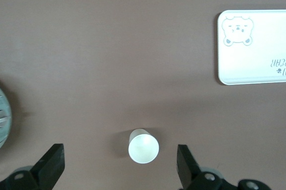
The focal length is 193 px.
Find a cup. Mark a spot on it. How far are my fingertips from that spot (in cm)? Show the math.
Where the fingertips would meet: pixel (120, 154), depth ~ 16.4 cm
Cup: pixel (143, 146), depth ~ 48.8 cm
Forward = object depth - fingertip depth = 48.8 - 16.4 = 32.4 cm
Right of the fingertips ~ 3.8 cm
Down from the fingertips ~ 10.1 cm
Straight-line distance = sqrt(forward**2 + right**2 + down**2) = sqrt(32.4**2 + 3.8**2 + 10.1**2) = 34.1 cm
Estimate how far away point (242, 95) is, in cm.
59.2
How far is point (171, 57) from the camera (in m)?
0.562
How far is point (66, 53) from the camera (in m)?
0.531
